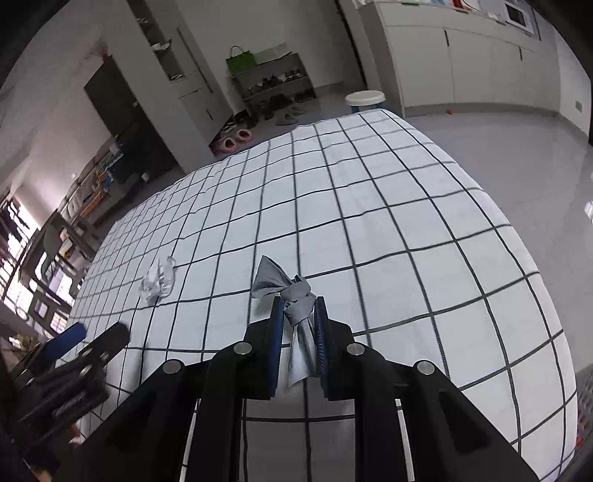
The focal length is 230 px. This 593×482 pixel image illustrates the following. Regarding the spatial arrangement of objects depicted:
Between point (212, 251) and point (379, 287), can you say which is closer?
point (379, 287)

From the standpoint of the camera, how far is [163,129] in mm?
1454

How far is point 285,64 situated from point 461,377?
9.263ft

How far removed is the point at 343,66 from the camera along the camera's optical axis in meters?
1.970

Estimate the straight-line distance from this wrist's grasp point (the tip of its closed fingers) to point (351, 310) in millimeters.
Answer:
31

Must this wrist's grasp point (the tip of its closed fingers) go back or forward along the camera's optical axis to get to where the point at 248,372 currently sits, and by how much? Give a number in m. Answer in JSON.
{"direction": "back", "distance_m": 0.063}

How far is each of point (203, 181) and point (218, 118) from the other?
86.80 inches

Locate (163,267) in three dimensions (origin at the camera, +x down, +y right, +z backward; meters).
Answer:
(0.014, -0.133, -0.198)

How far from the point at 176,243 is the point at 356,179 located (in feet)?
0.714

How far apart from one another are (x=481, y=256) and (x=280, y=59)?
2746 mm

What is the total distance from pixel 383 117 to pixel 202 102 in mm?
2105

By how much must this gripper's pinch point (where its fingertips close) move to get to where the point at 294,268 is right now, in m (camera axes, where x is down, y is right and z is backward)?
(-0.025, -0.003, -0.036)

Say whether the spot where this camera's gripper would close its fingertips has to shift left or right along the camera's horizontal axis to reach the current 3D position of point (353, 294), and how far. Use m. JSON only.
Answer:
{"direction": "right", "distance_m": 0.034}

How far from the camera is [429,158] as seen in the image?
192 millimetres

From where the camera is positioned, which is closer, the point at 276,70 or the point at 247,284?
the point at 247,284

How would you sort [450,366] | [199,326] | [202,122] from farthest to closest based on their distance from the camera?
[202,122] > [199,326] > [450,366]

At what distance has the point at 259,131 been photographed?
1858 millimetres

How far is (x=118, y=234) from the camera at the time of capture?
1.253 ft

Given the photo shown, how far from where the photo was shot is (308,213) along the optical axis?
198 millimetres

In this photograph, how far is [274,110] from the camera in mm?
2203

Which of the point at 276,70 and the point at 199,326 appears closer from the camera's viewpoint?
the point at 199,326

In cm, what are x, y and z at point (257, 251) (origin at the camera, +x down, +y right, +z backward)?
(-0.1, -3.4, -19.1)

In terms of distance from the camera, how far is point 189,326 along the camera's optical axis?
0.543ft

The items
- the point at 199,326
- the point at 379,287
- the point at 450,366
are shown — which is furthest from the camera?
the point at 199,326

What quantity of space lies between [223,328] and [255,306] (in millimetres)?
30

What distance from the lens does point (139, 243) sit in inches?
11.86

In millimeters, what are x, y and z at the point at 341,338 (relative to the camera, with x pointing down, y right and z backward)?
(33, 17, -82)
